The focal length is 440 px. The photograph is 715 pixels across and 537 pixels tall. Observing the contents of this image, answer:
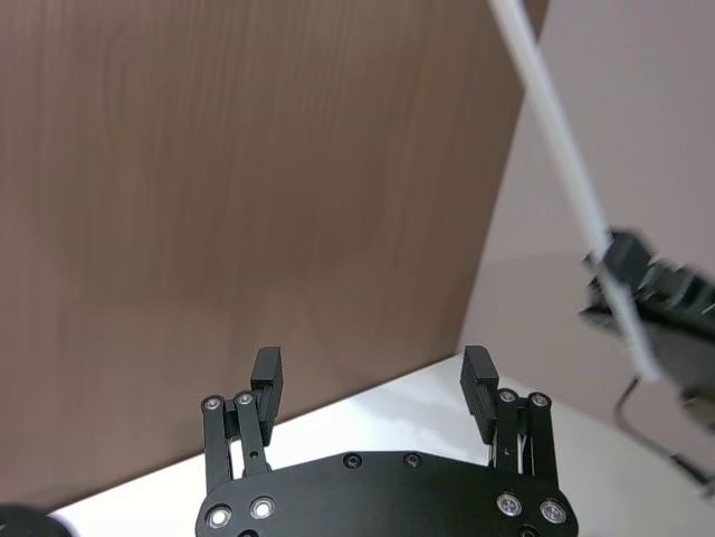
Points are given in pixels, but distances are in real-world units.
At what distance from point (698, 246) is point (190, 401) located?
2.250 ft

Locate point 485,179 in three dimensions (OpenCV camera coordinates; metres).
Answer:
(0.225, -0.159, 0.765)

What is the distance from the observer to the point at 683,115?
0.605 m

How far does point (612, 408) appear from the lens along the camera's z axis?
0.723m

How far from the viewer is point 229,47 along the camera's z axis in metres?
0.360

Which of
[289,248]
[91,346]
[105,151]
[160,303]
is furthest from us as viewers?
[289,248]

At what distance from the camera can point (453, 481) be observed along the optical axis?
0.113 m

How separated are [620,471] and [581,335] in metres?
0.214

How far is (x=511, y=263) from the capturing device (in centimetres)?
81.6

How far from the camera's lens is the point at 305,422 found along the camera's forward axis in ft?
1.827

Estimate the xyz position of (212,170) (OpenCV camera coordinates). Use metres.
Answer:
(-0.125, -0.087, 0.381)

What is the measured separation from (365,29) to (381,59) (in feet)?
0.131

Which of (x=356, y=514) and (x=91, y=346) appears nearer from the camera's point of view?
(x=356, y=514)

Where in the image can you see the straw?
(559, 167)

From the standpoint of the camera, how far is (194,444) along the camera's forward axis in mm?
459

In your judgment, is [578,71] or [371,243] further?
[578,71]

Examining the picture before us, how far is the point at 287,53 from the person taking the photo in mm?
402

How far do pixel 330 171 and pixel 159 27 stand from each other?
0.216 meters
